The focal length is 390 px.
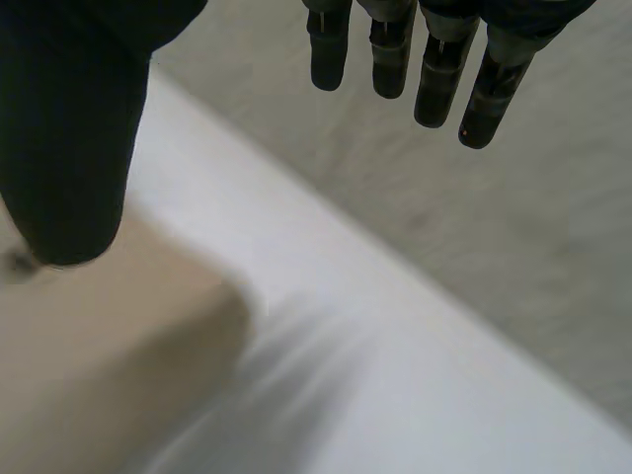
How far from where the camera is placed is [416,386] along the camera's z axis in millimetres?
416

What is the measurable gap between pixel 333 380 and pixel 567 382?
0.361m

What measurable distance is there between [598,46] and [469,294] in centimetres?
36.6

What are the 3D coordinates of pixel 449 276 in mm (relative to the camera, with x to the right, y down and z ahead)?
(216, 68, 611)

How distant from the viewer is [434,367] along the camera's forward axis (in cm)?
44.4

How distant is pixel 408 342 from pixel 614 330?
30.3 centimetres

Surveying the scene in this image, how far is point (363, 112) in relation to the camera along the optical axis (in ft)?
2.085

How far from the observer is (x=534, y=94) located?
1.691ft

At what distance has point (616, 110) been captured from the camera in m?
0.477

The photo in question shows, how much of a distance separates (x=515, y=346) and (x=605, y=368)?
0.401ft

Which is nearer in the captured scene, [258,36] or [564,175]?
[564,175]

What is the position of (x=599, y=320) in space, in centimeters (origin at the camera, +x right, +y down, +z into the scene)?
(39.5, 11.9, 52.9)

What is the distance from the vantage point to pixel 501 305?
0.584 metres

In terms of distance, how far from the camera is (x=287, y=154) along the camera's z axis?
0.719 meters

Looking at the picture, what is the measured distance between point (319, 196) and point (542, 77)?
0.375 m

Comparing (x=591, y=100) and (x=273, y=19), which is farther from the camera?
(x=273, y=19)

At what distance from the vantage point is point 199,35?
2.517 feet

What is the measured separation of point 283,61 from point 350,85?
137mm

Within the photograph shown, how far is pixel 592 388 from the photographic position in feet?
1.768

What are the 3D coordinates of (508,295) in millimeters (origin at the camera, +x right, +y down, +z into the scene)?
(293, 93, 581)

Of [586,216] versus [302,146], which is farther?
[302,146]
